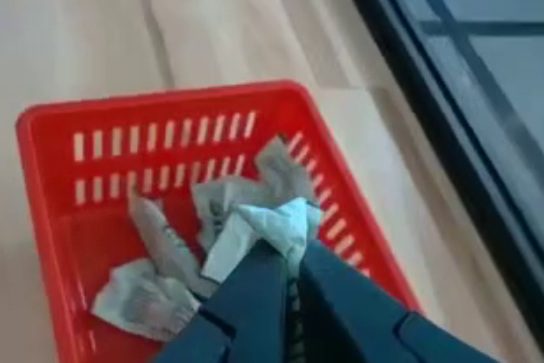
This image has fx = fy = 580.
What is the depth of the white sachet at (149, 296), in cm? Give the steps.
Actual size ≈ 2.3 cm
Edge pixels: (128, 330), (163, 277)
Size in the image = √((163 − 128)² + (330 − 277)²) = 64 px
Depth = focal length × actual size / size in the image = 580 × 2.3 / 64 = 20.8 cm
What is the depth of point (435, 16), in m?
1.872
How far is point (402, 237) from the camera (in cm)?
27.6
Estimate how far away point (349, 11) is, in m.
0.369
